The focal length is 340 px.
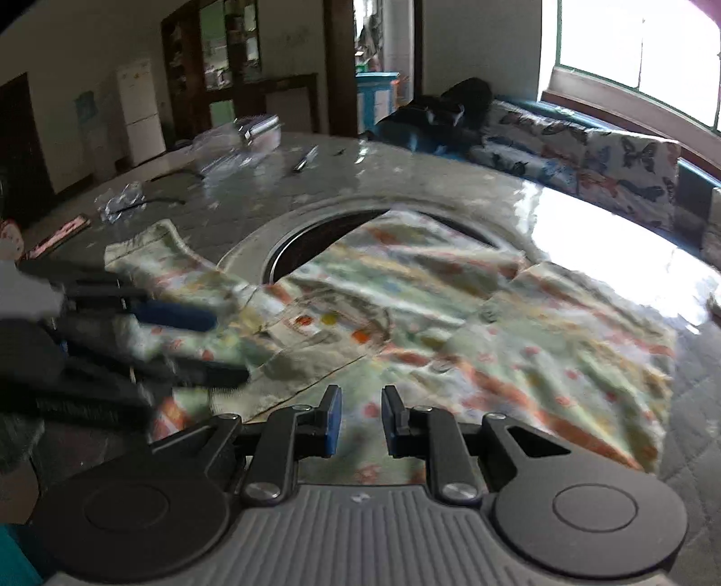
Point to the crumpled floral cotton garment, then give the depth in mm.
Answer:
[496,325], 244 mm

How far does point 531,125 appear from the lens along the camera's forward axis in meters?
1.45

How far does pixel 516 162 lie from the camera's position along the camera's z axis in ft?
4.77

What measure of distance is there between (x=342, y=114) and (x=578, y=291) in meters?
2.92

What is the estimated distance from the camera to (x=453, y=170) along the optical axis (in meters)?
0.52

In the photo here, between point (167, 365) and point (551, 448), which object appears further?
point (167, 365)

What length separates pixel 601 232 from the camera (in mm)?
374

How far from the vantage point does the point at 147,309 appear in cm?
17.5

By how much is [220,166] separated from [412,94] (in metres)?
2.10

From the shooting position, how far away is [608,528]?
0.121 feet

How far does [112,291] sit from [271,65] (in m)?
3.47

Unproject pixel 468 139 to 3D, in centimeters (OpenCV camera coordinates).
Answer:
(59.5, -96.0, 161.3)

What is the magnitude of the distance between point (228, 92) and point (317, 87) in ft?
3.11

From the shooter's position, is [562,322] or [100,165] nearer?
[562,322]

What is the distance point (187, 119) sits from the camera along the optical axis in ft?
11.62

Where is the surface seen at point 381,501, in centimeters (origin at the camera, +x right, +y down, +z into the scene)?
(0.4, 3.5, 5.4)

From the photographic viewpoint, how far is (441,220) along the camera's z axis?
0.38 metres

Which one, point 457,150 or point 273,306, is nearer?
point 273,306
